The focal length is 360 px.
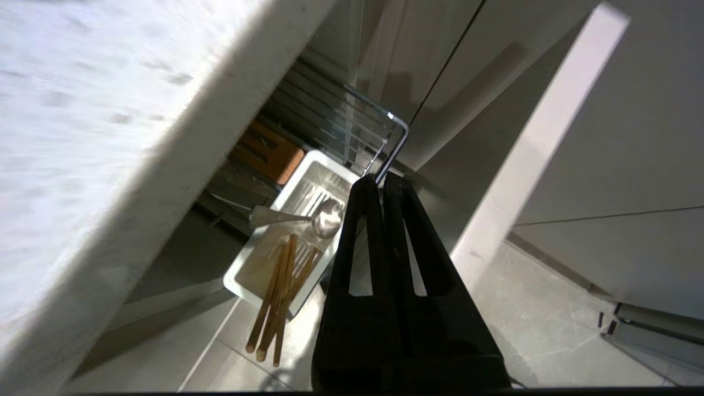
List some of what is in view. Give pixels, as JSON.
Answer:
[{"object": "slotted wooden strip", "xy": [269, 151]}, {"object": "white cutlery box", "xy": [299, 190]}, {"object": "silver spoon", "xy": [324, 218]}]

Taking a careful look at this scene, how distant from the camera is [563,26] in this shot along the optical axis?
284 millimetres

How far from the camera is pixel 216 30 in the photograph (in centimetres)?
12.3

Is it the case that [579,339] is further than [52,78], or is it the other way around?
[579,339]

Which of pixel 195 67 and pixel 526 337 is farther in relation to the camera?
pixel 526 337

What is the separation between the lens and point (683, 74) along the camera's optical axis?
271 mm

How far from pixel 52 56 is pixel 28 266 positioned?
0.071 m

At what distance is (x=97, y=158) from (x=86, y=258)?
3.3 cm

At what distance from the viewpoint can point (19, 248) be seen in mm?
114

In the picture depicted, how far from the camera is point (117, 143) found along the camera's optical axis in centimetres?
11.9

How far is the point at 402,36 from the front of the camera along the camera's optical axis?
0.393 m

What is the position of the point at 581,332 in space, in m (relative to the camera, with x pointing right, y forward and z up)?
(0.591, 0.898, -0.329)

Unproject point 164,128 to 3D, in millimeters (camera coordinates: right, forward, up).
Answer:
(-62, 120, 25)

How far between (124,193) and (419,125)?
0.500m

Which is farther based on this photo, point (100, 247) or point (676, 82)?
point (676, 82)

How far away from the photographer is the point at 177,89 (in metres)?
0.121

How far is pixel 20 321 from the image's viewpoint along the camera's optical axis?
11.0 centimetres

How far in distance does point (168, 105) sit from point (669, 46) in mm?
335
